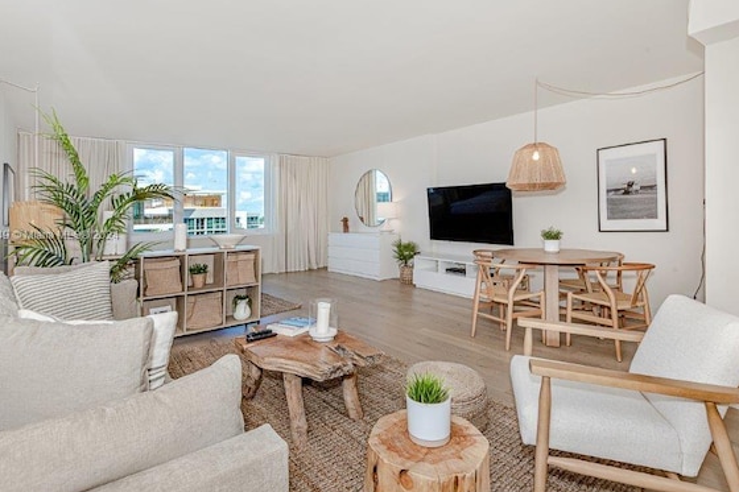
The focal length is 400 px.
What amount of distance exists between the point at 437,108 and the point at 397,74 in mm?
1323

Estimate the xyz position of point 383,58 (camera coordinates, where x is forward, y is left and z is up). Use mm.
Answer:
(3227, -113, 1544)

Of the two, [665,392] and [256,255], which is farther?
[256,255]

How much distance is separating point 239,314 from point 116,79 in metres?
2.48

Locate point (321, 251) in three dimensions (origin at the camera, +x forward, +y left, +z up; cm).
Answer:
(847, 103, -11)

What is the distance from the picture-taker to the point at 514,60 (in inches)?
129

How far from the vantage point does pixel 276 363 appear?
79.6 inches

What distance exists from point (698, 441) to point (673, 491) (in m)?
0.21

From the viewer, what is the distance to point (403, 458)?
1.20m

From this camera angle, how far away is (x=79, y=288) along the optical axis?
2407 mm

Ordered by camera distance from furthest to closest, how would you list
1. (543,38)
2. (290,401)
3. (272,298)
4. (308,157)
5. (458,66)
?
1. (308,157)
2. (272,298)
3. (458,66)
4. (543,38)
5. (290,401)

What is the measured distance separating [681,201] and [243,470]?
4615mm

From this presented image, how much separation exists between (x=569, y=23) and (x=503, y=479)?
9.22 ft

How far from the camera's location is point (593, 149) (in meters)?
4.52

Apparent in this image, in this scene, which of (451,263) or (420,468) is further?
(451,263)

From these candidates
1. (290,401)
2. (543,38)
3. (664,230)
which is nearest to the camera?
(290,401)

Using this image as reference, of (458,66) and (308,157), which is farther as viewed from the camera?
(308,157)

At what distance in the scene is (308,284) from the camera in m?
6.64

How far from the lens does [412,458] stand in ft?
3.95

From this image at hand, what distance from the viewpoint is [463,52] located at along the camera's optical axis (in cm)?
311

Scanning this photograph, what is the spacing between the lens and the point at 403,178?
698cm

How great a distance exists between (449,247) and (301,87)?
137 inches

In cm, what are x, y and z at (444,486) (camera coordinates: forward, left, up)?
(112, -21, -66)
